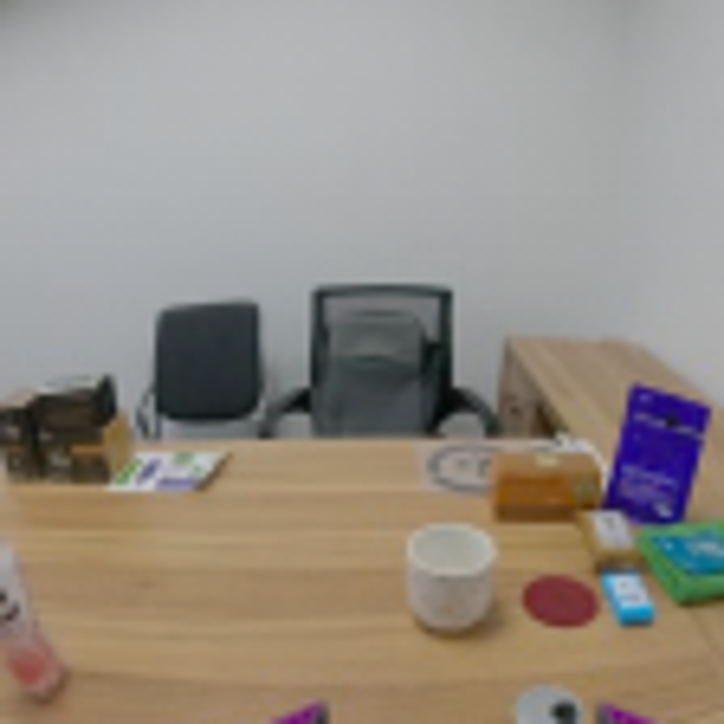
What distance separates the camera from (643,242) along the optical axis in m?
1.675

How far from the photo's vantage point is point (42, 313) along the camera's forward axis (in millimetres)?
2035

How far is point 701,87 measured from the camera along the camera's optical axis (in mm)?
1253

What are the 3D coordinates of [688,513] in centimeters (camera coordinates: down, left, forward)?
(21.5, -49.6, 73.7)

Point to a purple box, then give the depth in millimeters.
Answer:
[662,449], 699 millimeters

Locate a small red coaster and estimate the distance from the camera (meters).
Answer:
[565, 604], 0.564 meters

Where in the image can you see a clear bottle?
(9, 610)

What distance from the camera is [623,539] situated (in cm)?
63.7

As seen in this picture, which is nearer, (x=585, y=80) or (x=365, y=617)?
(x=365, y=617)

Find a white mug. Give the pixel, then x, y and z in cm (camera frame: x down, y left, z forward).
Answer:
(449, 578), at (20.3, -8.0, 50.2)

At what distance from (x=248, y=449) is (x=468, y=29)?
1.644 metres

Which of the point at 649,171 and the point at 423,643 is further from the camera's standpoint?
the point at 649,171

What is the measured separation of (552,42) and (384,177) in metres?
0.808

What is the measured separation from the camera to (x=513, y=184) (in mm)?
1891

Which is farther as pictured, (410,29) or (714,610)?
(410,29)

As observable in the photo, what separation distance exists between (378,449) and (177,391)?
1.074 m

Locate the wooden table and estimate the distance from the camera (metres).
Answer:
(197, 610), 0.584 metres

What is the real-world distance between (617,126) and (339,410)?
1.432m

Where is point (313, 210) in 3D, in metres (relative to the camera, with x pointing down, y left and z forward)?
(-0.540, 0.182, 1.943)

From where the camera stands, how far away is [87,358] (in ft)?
6.844

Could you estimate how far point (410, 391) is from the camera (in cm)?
154.0

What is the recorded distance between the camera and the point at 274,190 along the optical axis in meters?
1.925
